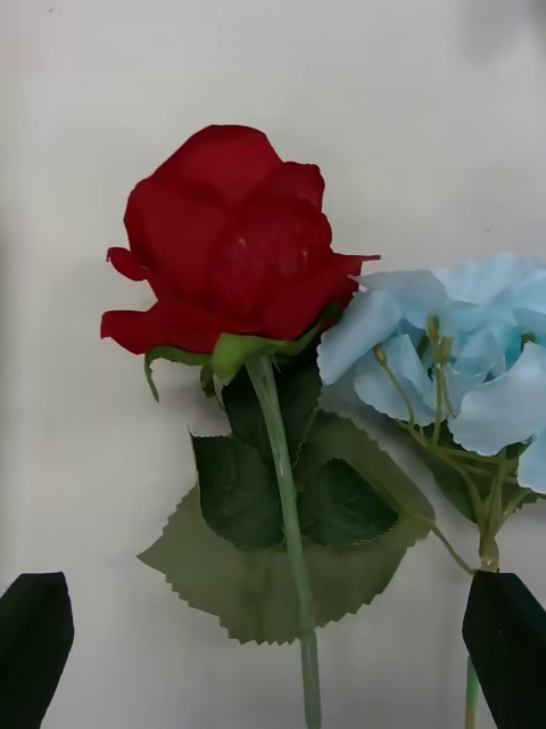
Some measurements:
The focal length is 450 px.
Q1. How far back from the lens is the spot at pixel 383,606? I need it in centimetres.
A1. 18.1 cm

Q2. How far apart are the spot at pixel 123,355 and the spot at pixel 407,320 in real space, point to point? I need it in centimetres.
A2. 11.3 cm

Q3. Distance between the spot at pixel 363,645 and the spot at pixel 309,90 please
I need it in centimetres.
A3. 24.2 cm

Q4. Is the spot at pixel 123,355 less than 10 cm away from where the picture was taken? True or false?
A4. False

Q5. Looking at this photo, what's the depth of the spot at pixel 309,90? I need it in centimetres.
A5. 20.4 cm

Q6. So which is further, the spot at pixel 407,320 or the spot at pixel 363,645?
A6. The spot at pixel 363,645

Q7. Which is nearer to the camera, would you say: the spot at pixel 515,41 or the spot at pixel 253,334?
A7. The spot at pixel 253,334

